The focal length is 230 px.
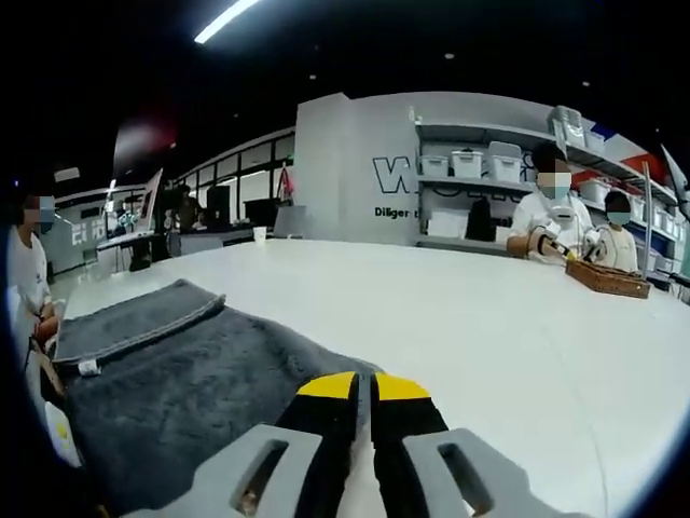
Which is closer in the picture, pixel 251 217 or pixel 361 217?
pixel 361 217

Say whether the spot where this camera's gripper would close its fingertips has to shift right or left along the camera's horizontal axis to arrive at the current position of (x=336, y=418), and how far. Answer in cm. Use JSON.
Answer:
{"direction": "left", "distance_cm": 1.8}

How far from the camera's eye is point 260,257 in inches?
29.84

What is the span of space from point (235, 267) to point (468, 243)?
1.967 m

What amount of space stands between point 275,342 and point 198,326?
0.128 m

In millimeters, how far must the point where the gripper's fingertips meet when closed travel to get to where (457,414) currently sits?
90

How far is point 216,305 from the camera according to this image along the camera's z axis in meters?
0.295

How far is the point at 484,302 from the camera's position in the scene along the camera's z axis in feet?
1.204

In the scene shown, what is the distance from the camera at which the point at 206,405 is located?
0.426 ft

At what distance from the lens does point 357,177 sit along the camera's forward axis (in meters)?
2.771

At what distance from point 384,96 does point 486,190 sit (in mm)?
1808

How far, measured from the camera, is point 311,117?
8.574 feet

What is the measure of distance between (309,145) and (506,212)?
263.0 cm

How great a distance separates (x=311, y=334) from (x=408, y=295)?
0.694 feet

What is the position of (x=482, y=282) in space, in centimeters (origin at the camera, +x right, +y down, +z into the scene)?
(30.4, 2.8, 49.4)

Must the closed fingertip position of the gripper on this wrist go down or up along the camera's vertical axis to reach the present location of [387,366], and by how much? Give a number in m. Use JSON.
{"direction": "down", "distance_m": 0.040}

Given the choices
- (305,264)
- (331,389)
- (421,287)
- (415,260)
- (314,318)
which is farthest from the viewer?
(415,260)

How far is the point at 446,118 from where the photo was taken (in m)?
2.165

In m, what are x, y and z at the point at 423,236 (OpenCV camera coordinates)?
(0.639, -0.325, 2.125)

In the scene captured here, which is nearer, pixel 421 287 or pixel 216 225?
pixel 421 287

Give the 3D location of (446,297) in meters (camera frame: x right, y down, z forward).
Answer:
(0.167, 0.050, 0.398)

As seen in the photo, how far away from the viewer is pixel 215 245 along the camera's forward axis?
7.450ft

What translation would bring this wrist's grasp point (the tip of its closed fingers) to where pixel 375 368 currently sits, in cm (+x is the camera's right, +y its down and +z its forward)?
(0.7, 3.8, 7.6)

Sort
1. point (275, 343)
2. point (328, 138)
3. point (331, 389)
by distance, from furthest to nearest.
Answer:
1. point (328, 138)
2. point (275, 343)
3. point (331, 389)

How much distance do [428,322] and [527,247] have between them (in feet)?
3.009

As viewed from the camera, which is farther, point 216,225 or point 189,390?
point 216,225

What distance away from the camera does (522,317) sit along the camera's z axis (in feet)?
0.965
